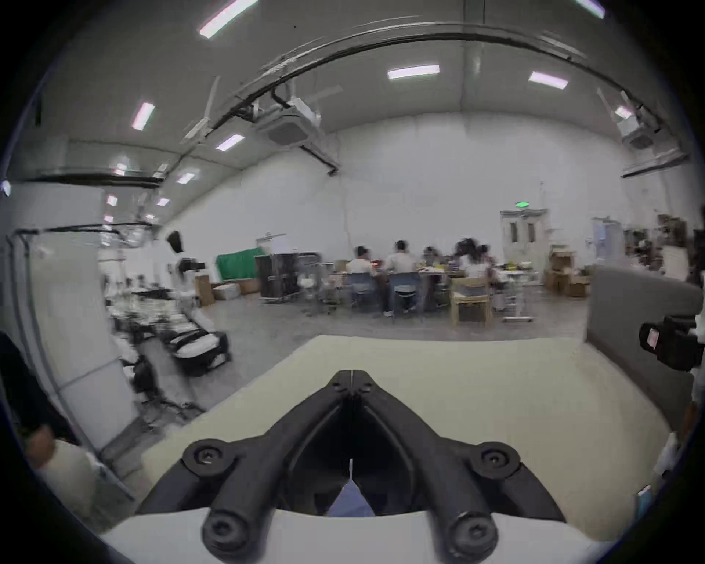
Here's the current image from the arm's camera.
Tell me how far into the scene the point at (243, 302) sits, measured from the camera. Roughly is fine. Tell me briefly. Around 19 feet.
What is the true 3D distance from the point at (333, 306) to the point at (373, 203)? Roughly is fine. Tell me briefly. They're about 11 feet apart.
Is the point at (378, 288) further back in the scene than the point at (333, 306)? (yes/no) No
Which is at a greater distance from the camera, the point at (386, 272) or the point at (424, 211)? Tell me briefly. I'd go with the point at (424, 211).
